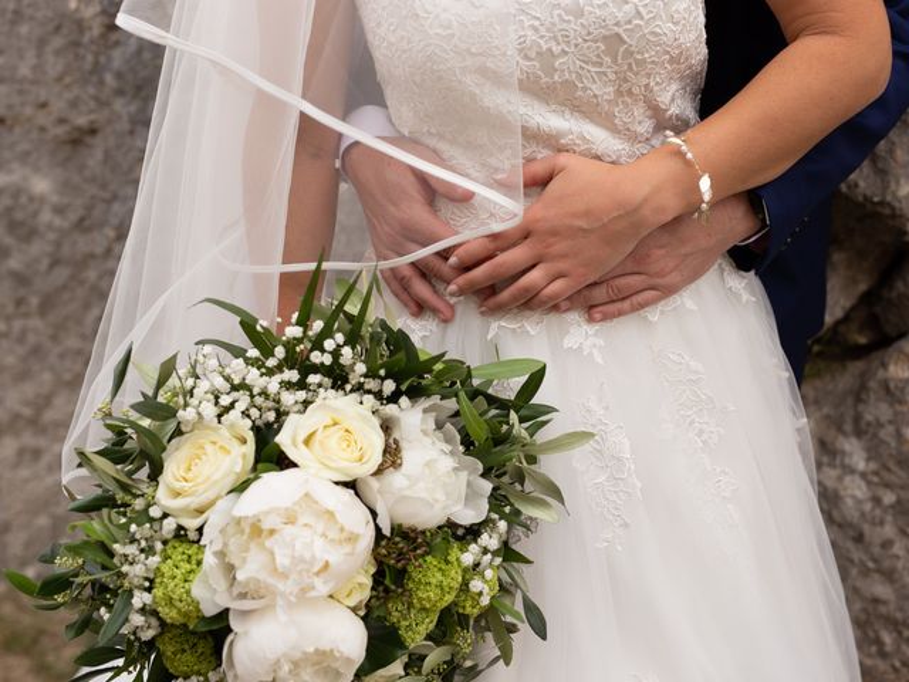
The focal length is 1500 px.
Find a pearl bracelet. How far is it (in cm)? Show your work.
Pixel: (700, 174)
Endpoints: (671, 131), (709, 216)
Size in pixels = √((709 − 671)² + (216 − 131)²) = 93 px
True size ≈ 6.0 cm
Depth = focal length × true size / size in pixels = 1500 × 6.0 / 93 = 96.8 cm
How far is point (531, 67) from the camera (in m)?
0.916
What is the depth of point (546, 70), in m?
0.918
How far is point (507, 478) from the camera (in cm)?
87.5
